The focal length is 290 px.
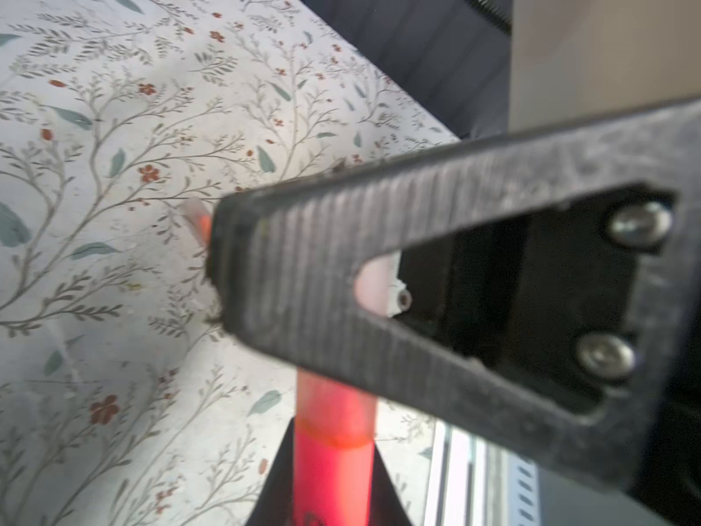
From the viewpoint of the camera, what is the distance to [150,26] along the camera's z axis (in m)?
0.286

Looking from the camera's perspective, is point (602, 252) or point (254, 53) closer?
point (602, 252)

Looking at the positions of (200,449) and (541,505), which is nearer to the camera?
(200,449)

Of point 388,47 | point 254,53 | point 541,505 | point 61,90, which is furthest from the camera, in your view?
point 388,47

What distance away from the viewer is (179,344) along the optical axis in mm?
189

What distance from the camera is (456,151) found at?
0.129 ft

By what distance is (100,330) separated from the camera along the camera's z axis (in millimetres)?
169

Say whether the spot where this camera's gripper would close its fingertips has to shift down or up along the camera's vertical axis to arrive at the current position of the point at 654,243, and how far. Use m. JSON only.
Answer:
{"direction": "up", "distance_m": 0.054}

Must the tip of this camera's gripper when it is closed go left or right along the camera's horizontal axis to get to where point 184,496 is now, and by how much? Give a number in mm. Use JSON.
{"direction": "left", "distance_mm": 86}

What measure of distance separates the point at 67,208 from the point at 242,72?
0.762 ft

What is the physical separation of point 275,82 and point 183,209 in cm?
20.8

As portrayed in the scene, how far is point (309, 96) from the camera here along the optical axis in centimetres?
37.3

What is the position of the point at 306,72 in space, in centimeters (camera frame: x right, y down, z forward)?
(-6.0, -23.8, 39.1)

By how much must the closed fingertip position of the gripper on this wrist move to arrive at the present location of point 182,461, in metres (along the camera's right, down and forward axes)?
(-0.090, 0.059, 0.073)

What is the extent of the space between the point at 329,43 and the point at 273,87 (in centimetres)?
17.0

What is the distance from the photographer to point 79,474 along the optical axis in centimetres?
14.2

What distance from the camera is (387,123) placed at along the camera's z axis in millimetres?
442

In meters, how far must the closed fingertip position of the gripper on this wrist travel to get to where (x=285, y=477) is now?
0.026

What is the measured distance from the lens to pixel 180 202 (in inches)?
9.00

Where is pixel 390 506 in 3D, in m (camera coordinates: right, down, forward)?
(0.008, 0.050, 0.065)

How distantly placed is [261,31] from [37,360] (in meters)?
0.410

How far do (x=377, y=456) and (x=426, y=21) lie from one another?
1.967 ft

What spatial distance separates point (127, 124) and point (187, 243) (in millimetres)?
113

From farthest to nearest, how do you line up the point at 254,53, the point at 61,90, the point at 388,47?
the point at 388,47
the point at 254,53
the point at 61,90

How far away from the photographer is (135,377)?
0.557 feet

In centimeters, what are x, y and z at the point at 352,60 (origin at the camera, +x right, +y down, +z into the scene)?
(0.2, -29.8, 46.8)

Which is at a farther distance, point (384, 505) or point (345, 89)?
point (345, 89)
